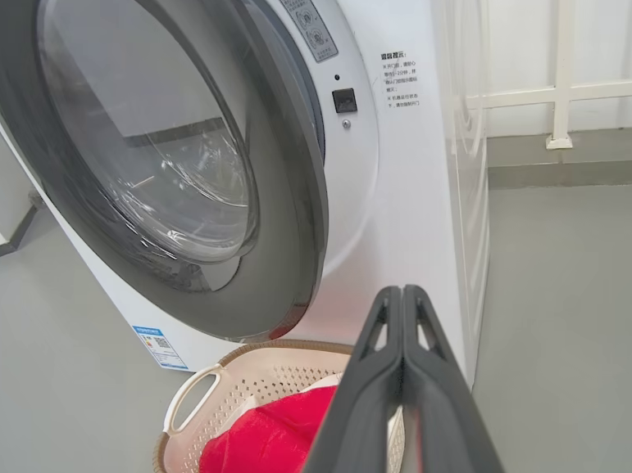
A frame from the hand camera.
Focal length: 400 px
Determine whether the spot at pixel (373,48) is positioned farther from the camera than the spot at pixel (579,41). Reply YES or NO. Answer: NO
Quick one: depth of the spot at pixel (579,434) in cm? Answer: approximately 48.7cm
What depth does the camera see the spot at pixel (549,70) at in cm? Answer: approximately 113.7cm
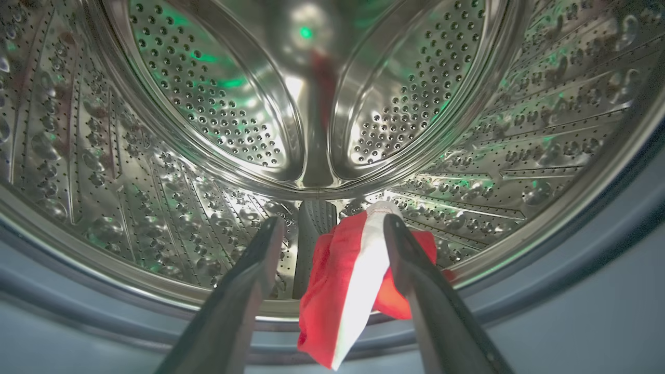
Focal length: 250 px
Quick one: depth of the spot at pixel (65,281) in cm? Answer: approximately 11.8cm
What depth does the camera see the spot at pixel (134,327) at in cm? Answer: approximately 13.4cm
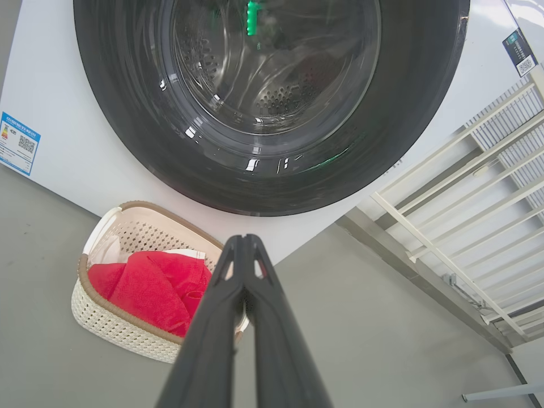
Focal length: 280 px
Quick one: depth of the white railing at (504,187) in cm? Answer: approximately 151.2cm
What depth does the camera see the spot at pixel (110,338) at in cm? Answer: approximately 42.3cm
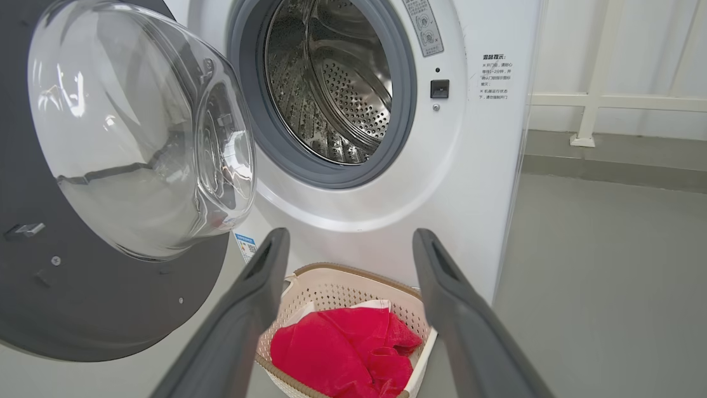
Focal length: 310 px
Quick one: depth of the machine at (468,171) in cm? Answer: approximately 41.3cm
What depth does the camera see the spot at pixel (468,94) at in cm? Answer: approximately 37.0cm
